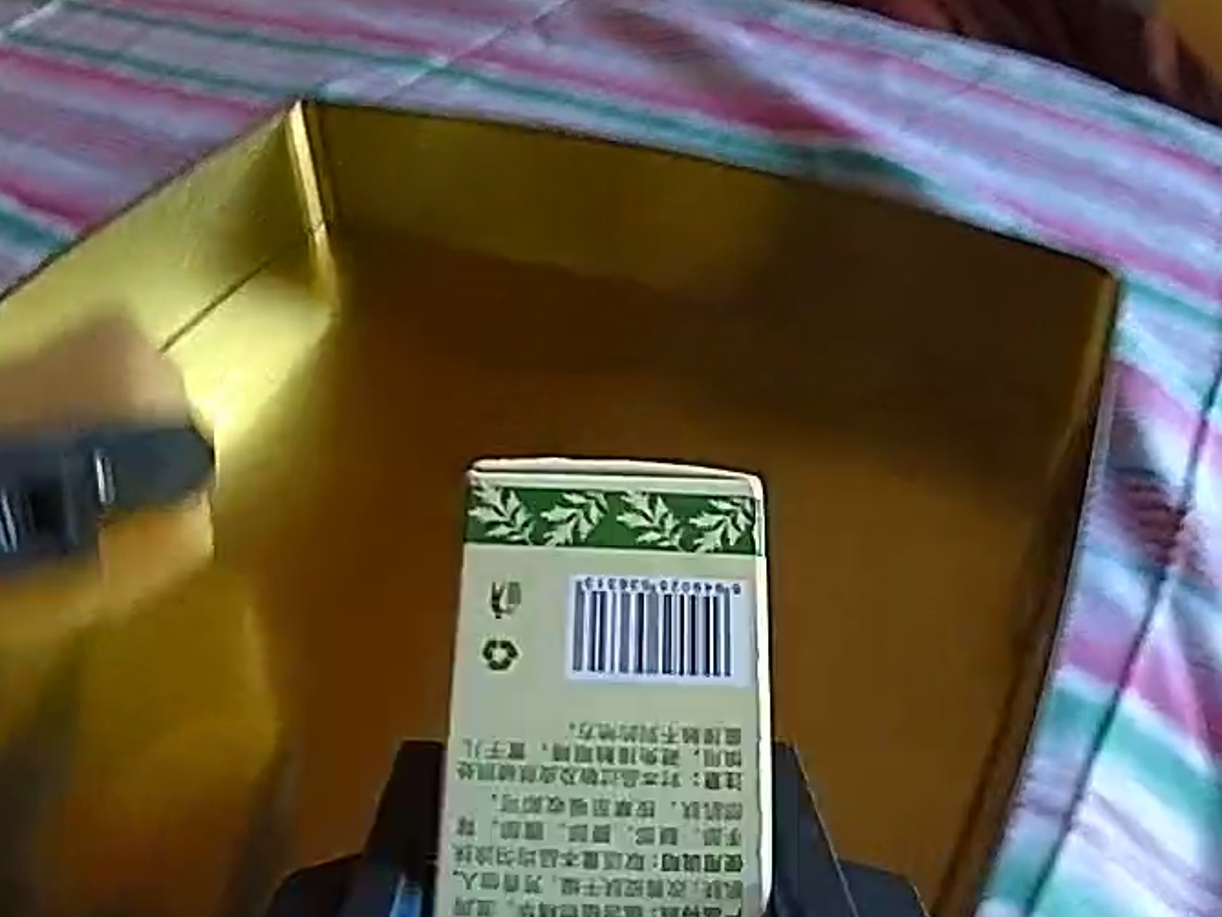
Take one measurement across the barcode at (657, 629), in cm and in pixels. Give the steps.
Real span: about 1.6 cm
Edges: (570, 628), (744, 631)
Span in the image = sqrt((744 - 570)^2 + (631 - 628)^2) = 174 px
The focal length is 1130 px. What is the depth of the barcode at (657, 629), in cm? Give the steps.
Depth = focal length * real span / span in the image = 1130 * 1.6 / 174 = 10.4 cm
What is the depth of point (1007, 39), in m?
0.540
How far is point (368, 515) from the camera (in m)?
0.285
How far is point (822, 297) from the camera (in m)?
0.317
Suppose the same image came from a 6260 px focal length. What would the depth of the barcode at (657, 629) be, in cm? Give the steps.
Depth = focal length * real span / span in the image = 6260 * 1.6 / 174 = 57.6 cm
